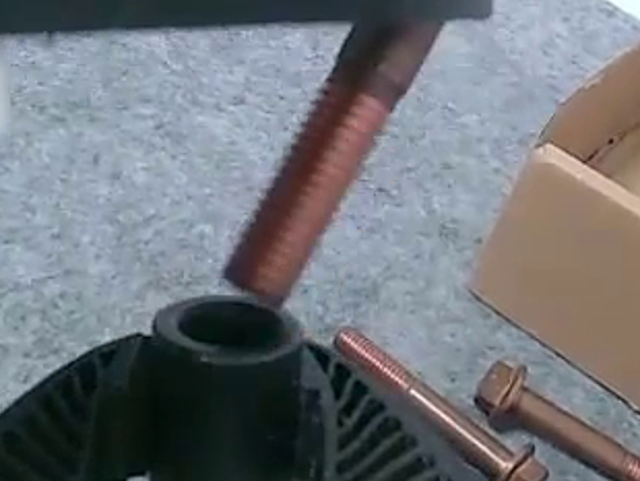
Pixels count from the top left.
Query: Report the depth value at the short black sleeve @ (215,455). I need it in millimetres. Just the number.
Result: 121
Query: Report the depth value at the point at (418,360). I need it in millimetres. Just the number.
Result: 308
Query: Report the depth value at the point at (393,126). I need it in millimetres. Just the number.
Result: 392
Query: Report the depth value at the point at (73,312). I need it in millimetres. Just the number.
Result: 292
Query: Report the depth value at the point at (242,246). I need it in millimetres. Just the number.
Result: 130
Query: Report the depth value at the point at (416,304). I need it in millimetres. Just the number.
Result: 325
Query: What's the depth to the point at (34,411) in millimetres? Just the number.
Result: 108
